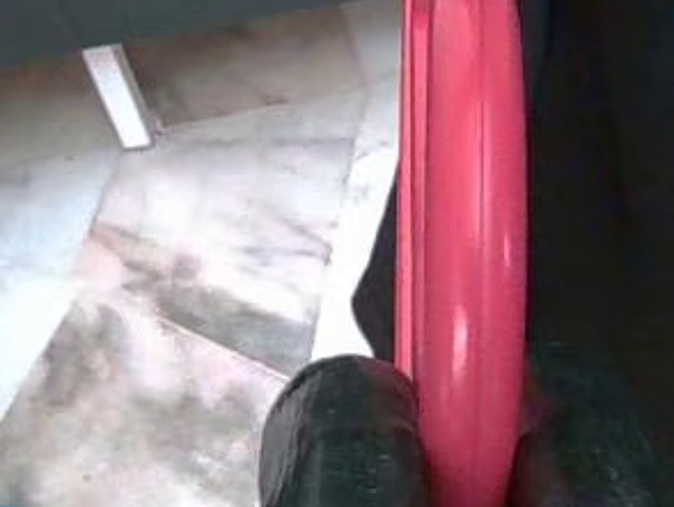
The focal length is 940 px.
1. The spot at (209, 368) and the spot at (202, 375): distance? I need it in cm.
Somewhere around 1.1 cm.
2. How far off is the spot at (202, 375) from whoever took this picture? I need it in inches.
Approximately 38.9 in.
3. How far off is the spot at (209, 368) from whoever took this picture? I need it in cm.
Its depth is about 99.3 cm.
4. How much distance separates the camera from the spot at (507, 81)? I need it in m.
I'd estimate 0.084 m.
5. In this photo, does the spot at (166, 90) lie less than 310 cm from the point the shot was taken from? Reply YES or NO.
YES
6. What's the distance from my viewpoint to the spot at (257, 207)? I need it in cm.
It's 113.1 cm away.
